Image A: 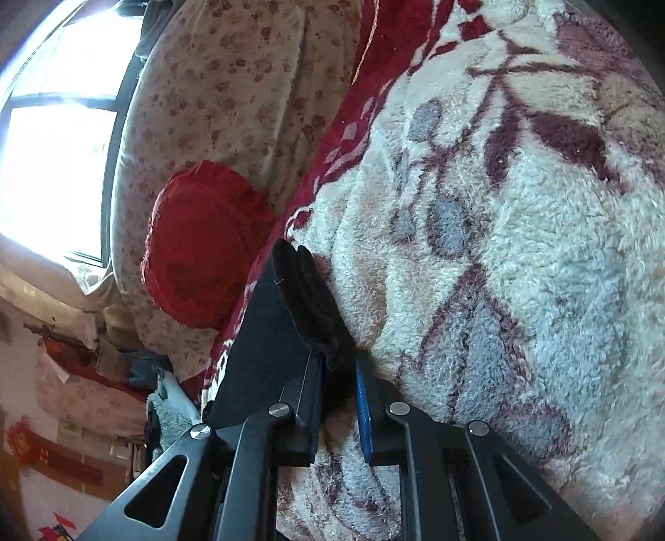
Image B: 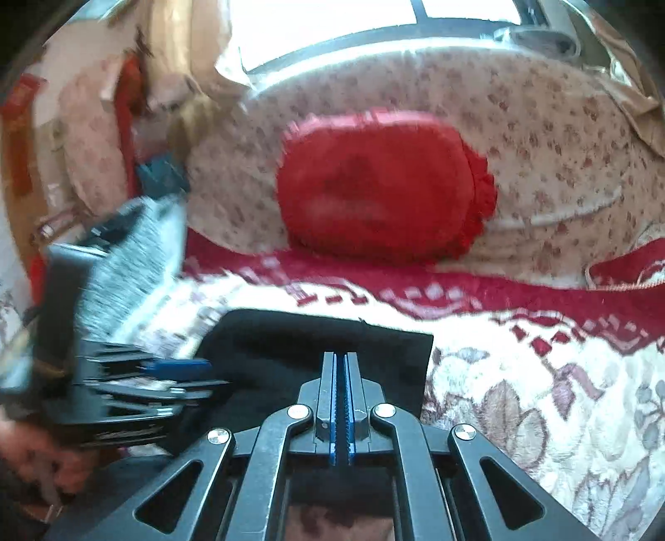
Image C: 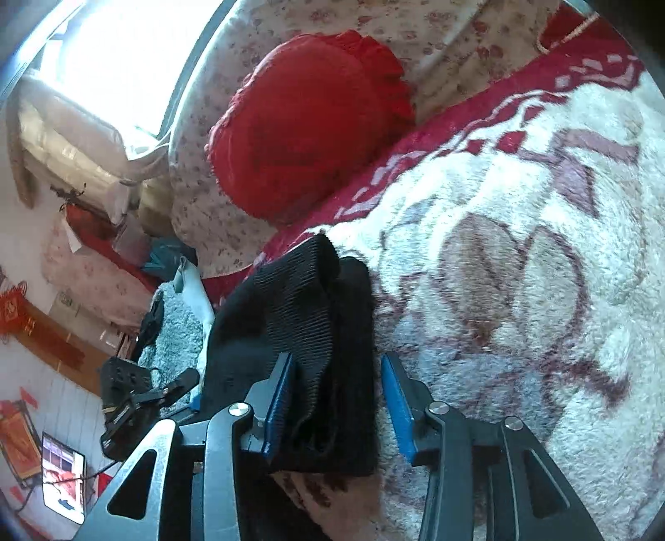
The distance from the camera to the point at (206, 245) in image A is 0.441 m.
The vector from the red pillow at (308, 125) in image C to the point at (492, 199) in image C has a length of 0.321 m.
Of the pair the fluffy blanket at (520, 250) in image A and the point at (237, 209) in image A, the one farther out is the point at (237, 209) in image A.
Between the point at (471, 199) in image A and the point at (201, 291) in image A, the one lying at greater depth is the point at (201, 291) in image A.
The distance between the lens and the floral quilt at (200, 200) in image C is 0.742 m.
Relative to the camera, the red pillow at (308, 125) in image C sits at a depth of 0.324 m.
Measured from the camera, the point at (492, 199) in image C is 0.109 m away.
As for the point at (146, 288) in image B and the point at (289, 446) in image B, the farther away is the point at (146, 288) in image B.
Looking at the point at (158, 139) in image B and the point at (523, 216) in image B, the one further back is the point at (158, 139) in image B.
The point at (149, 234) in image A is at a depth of 0.446 m.
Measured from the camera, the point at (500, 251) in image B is 0.408 m away.
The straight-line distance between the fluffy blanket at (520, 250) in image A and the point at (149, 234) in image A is 0.613 m.
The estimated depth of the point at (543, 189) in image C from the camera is 0.084 m.
